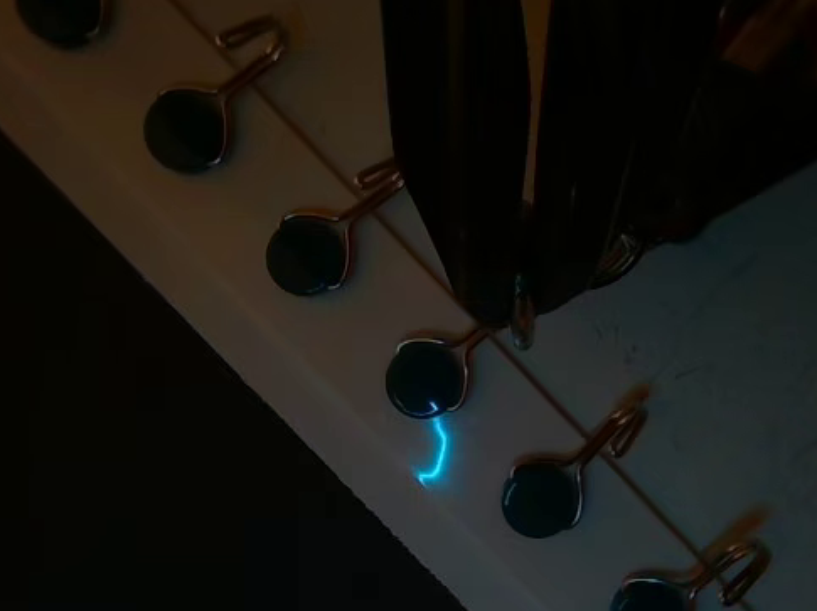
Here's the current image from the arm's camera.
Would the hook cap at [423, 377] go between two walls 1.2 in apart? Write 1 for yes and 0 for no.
1
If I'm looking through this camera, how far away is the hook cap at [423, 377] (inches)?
It's 6.9 in away.
